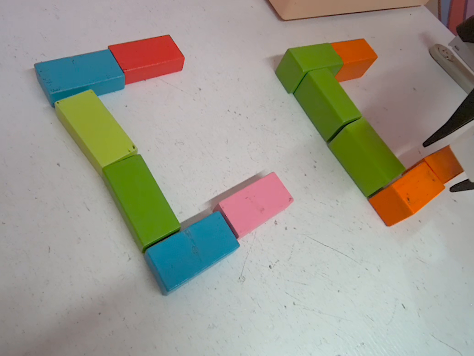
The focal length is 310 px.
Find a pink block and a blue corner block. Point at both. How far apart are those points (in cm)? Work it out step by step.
Pink block: pixel (250, 206), depth ≈ 23.2 cm
Blue corner block: pixel (198, 247), depth ≈ 20.7 cm
Difference in the image plane ≈ 4.5 cm
Depth difference = 23.2 - 20.7 = 2.5 cm
Distance = √(difference in the image plane² + depth difference²) = √(4.5² + 2.5²) = 5.1 cm
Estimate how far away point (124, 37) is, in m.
0.289
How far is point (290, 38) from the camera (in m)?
0.367
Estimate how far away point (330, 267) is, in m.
0.248
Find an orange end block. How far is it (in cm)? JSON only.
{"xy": [443, 163], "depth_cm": 29.2}
